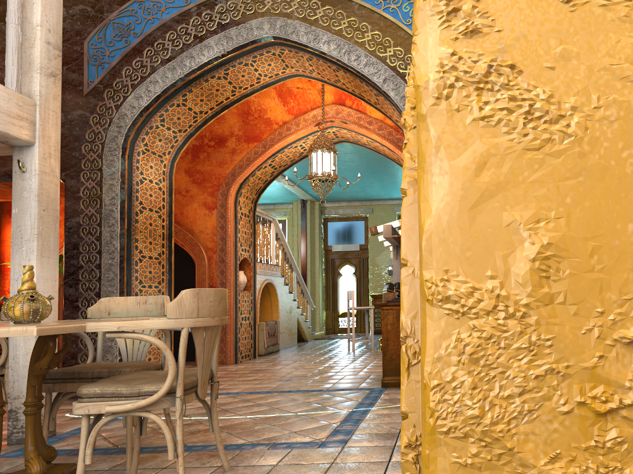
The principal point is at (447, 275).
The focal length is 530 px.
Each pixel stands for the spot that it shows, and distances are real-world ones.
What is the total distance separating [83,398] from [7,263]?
885 centimetres

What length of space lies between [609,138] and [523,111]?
10 centimetres

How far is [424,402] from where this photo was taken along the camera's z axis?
23.7 inches

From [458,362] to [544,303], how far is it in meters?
0.12

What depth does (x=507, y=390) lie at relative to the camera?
0.60 m

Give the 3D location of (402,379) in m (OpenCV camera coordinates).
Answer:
(-0.05, 0.13, 0.67)

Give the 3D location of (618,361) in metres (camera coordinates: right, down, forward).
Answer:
(0.20, 0.10, 0.59)

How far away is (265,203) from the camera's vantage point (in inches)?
687

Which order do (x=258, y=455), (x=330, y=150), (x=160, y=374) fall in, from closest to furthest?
(x=160, y=374) < (x=258, y=455) < (x=330, y=150)

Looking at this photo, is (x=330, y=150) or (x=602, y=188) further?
(x=330, y=150)

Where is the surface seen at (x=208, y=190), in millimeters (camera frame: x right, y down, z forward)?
(-4393, -1565, 9763)

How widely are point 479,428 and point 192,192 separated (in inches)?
412

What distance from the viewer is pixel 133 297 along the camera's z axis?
4.20 meters

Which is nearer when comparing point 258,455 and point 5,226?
point 258,455

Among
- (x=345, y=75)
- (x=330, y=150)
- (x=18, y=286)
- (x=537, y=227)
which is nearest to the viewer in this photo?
(x=537, y=227)

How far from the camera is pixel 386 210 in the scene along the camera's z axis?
17530 mm

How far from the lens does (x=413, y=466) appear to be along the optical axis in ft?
2.12

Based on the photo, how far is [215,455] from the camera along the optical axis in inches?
148

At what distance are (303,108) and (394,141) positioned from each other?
178 cm

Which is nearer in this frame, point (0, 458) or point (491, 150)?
point (491, 150)

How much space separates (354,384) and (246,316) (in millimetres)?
4504

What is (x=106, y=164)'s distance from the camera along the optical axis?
644 cm

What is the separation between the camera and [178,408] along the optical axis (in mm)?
2823
